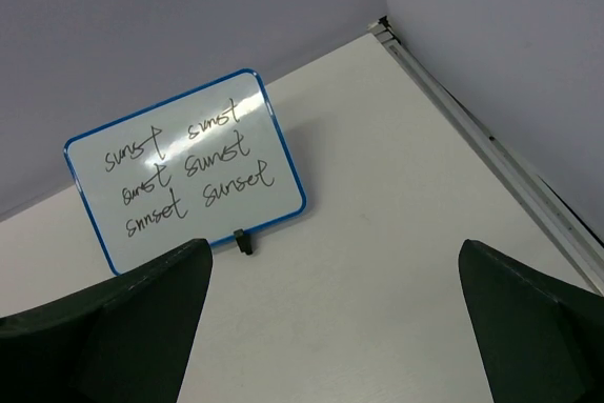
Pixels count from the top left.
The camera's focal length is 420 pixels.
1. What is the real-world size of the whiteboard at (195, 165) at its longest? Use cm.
30
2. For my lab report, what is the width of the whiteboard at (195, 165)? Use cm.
21
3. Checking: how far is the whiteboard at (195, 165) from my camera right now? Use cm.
57
